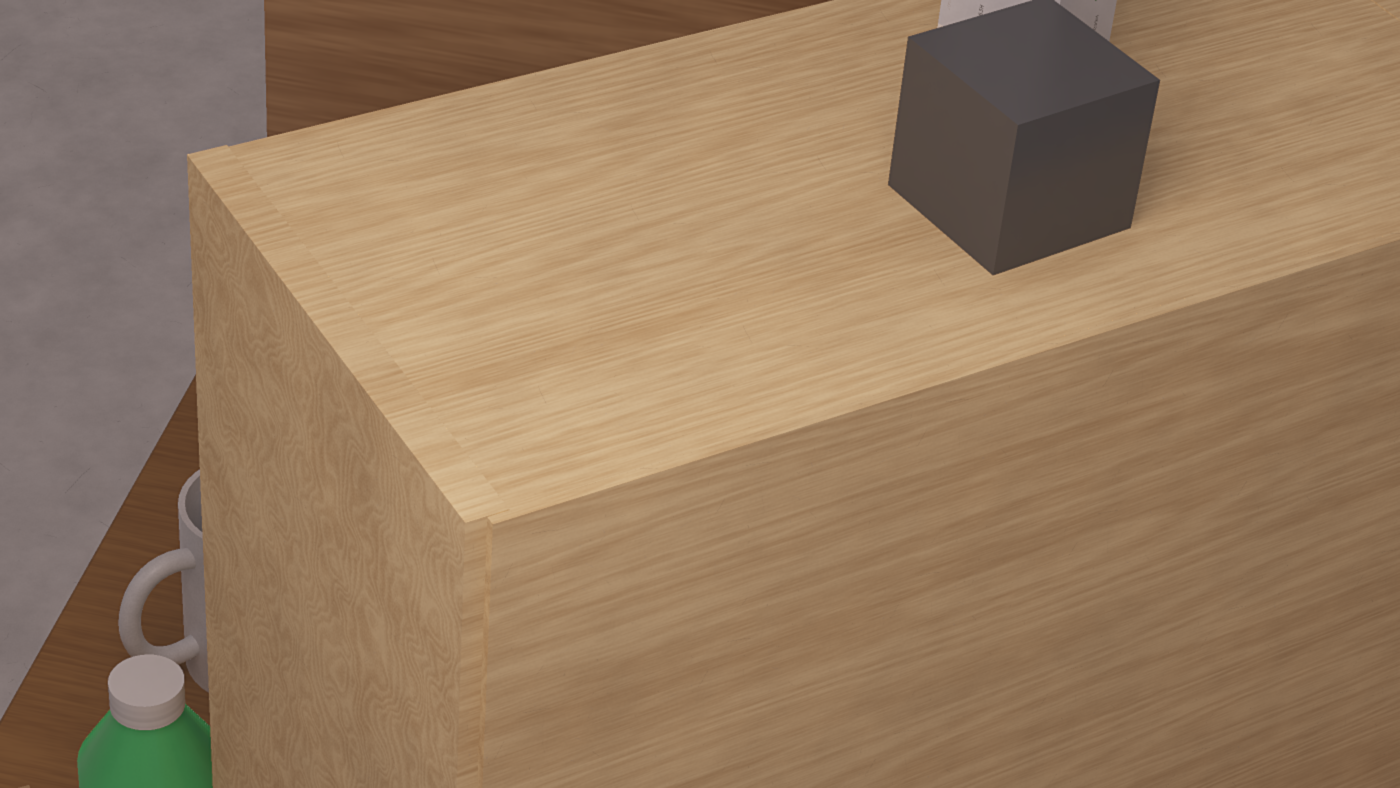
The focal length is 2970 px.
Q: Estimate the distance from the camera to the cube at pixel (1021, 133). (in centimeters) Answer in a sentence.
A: That's 94.6 centimeters.
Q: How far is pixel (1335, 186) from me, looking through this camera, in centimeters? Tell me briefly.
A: Approximately 103.6 centimeters.
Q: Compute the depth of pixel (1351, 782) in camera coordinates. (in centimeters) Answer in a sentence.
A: It's 121.8 centimeters away.
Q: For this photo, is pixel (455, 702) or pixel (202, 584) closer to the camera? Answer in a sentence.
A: Pixel (455, 702) sits closer.
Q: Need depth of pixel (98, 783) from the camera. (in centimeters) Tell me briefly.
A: Depth: 119.4 centimeters.
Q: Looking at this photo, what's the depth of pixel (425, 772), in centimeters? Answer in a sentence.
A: I'd say 95.3 centimeters.
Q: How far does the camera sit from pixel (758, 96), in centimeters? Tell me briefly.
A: 105.5 centimeters.
